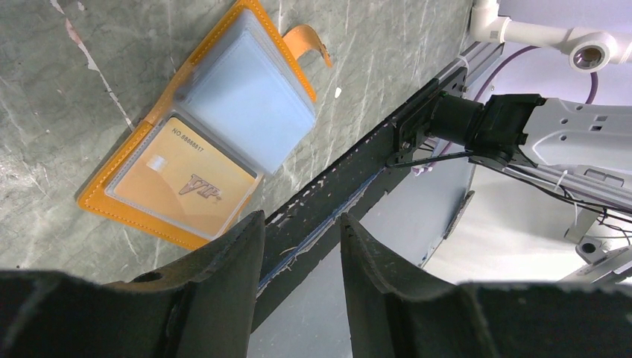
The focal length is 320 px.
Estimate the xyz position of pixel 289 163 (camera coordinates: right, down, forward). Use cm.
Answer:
(-2.3, -1.6, 29.1)

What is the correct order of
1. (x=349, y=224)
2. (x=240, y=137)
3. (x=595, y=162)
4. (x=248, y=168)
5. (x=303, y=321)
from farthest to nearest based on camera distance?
(x=303, y=321) → (x=595, y=162) → (x=248, y=168) → (x=240, y=137) → (x=349, y=224)

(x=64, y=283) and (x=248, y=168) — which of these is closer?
(x=64, y=283)

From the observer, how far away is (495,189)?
3.348ft

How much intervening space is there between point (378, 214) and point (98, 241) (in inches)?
14.56

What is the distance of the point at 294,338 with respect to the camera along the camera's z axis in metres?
0.43

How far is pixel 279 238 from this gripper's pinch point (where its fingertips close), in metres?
0.18

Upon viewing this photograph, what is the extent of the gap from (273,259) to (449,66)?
0.38 meters

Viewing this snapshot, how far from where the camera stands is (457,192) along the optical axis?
824 millimetres

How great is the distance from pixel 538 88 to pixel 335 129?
53.6cm

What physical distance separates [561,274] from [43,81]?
1300 mm

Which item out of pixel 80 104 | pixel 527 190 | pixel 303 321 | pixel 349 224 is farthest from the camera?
pixel 527 190

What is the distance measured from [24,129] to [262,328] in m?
0.30

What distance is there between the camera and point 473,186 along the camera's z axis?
3.152ft

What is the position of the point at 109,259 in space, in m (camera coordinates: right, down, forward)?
(-0.128, 0.049, 0.199)

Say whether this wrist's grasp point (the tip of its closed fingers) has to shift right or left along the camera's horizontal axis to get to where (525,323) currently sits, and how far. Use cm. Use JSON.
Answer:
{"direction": "right", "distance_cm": 2.7}

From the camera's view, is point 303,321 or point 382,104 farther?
point 303,321

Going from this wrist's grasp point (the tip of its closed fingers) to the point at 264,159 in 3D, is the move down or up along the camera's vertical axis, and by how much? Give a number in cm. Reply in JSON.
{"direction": "up", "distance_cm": 3.3}

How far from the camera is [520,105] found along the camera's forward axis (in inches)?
15.09

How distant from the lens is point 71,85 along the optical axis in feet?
0.50

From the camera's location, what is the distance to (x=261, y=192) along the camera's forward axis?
27.9cm

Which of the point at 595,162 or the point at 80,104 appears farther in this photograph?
the point at 595,162

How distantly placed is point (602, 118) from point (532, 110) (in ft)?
0.24

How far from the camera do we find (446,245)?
37.59 inches

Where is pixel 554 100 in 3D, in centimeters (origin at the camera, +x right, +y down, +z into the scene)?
(26.3, -8.9, 35.0)

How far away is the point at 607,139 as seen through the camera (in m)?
0.29

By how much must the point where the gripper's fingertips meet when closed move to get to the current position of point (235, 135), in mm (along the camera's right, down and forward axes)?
(-46, -47, 62)
